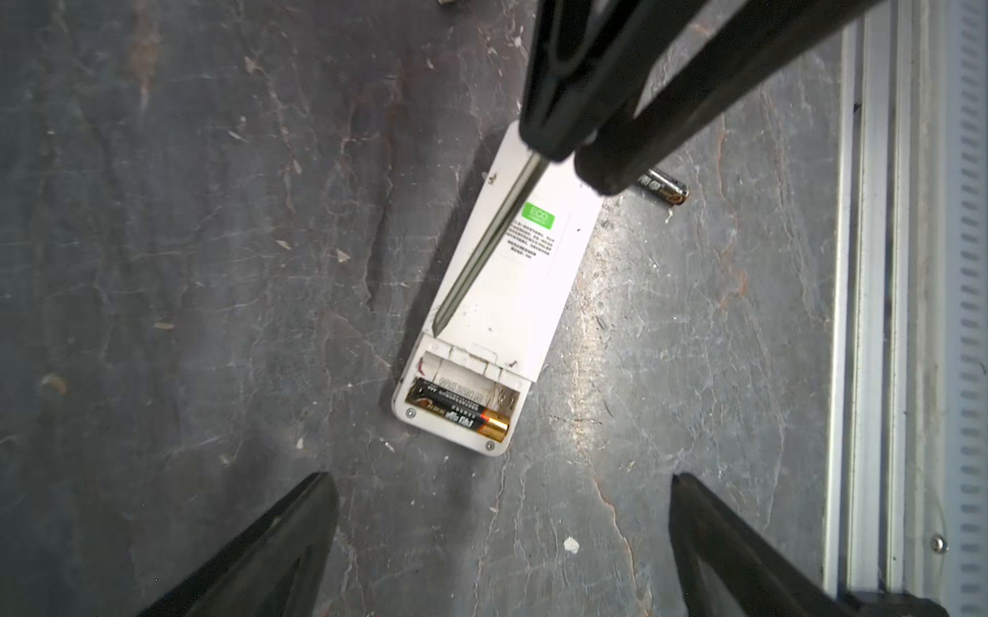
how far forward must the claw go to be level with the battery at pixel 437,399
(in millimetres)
50
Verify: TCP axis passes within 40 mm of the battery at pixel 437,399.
Yes
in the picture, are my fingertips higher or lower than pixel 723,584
Higher
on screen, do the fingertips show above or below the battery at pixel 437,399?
Below
